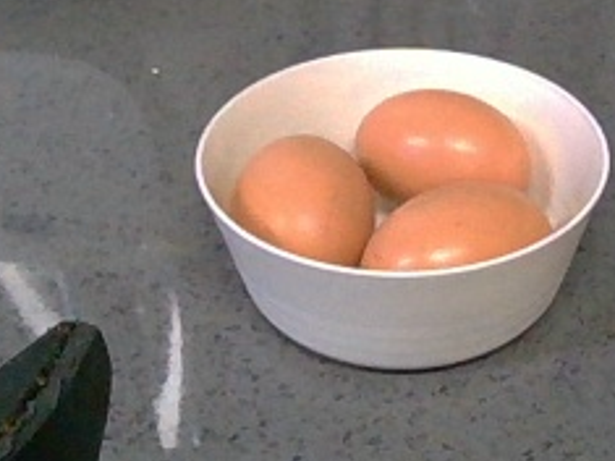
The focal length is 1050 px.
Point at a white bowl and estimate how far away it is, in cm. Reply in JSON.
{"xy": [399, 320], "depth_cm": 26.8}
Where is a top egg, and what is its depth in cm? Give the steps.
Position in the image: (433, 137)
Endpoints: (357, 149), (521, 135)
Span in pixels = sqrt((521 - 357)^2 + (149 - 135)^2) = 165 px
Physical span: about 5.3 cm
Distance from the camera = focal length * physical span / span in pixels = 1050 * 5.3 / 165 = 33.7 cm
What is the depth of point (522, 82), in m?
0.34
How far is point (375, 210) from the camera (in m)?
0.33
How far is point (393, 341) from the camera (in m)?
0.28
